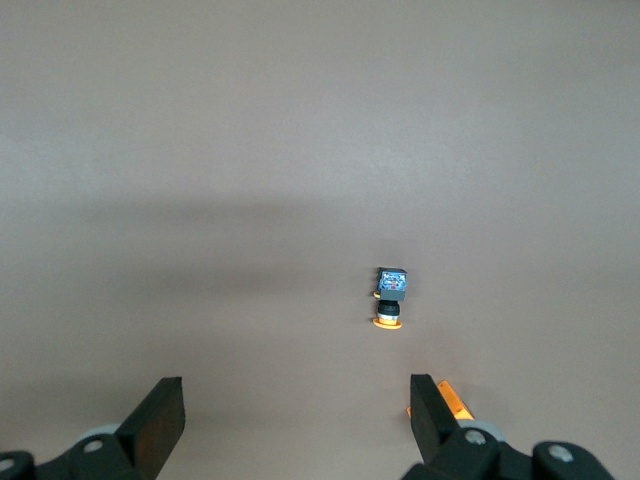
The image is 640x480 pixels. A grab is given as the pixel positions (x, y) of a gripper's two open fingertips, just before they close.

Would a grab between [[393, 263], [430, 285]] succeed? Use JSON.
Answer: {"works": false, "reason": "slips"}

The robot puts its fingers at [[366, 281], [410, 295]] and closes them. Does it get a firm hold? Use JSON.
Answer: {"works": true}

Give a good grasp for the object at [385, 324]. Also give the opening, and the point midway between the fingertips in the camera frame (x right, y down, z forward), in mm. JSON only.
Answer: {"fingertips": [[366, 293], [407, 296]], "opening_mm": 56, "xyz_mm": [88, 72, 525]}

